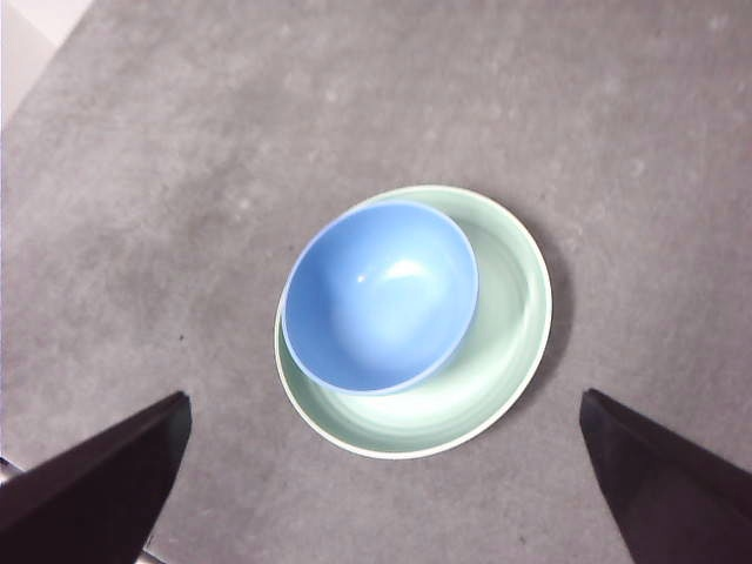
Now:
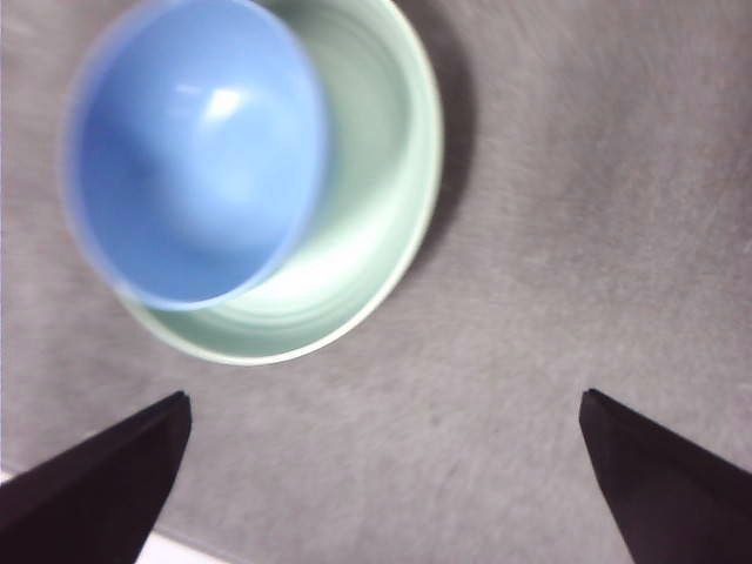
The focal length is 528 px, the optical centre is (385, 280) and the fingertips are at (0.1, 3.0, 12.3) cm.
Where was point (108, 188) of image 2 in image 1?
[305, 309]
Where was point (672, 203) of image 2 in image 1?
[719, 388]
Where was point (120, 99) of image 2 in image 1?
[332, 255]
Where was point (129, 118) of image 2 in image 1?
[330, 270]
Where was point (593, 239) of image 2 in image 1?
[661, 406]
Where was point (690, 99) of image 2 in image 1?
[730, 320]
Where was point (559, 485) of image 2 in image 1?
out of view
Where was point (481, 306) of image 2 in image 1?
[569, 446]
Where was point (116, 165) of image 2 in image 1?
[313, 298]
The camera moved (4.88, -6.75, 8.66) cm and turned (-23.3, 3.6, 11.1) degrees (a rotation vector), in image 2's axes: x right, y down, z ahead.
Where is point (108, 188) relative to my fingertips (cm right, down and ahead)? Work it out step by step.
Same point in image 1: (305, 309)
Lens distortion: small
Corrected for the turn = (305, 309) rotated by (23.3, -3.6, -11.1) degrees = (251, 107)
Parallax in x = 251 - 108 = 143 px
Pixels from centre = 251 - 385 = -134 px
Depth = (focal length × move right - pixels from centre × move ahead) / parallax = (528 × 4.88 - (-134) × 8.66) / 143 = (2576.64 - (-1160.44)) / 143 = 3737.08 / 143 = 26.1 cm
Right of the camera ≈ -13.5 cm
Down from the camera ≈ -4.5 cm
From the fingertips = (right, down, depth) - fingertips = (-13.5, -4.5, 26.1) - (0.1, 3.0, 12.3) = (-13.6, -7.5, 13.8) cm
If I closed now, would that point be between the fingertips? no
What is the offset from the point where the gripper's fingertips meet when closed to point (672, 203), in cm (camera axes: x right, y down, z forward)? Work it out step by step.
Same point in image 1: (719, 388)
Lens distortion: small
Corrected for the turn = (719, 388) rotated by (23.3, -3.6, -11.1) degrees = (675, 108)
Parallax in y = 108 - 203 = -95 px
Pixels from centre = 108 - 280 = -172 px
Depth = (focal length × move down - pixels from centre × move ahead) / parallax = (528 × (-6.75) - (-172) × 8.66) / (-95) = (-3564 - (-1489.52)) / (-95) = -2074.48 / (-95) = 21.8 cm
Right of the camera = (x - centre x) × depth / focal length = (672 - 385) × 21.8 / 528 = 11.8 cm
Down from the camera = (y - centre y) × depth / focal length = (203 - 280) × 21.8 / 528 = -3.2 cm
From the fingertips = (right, down, depth) - fingertips = (11.8, -3.2, 21.8) - (0.1, 3.0, 12.3) = (11.7, -6.2, 9.5) cm
If I closed now, would that point be between the fingertips? no
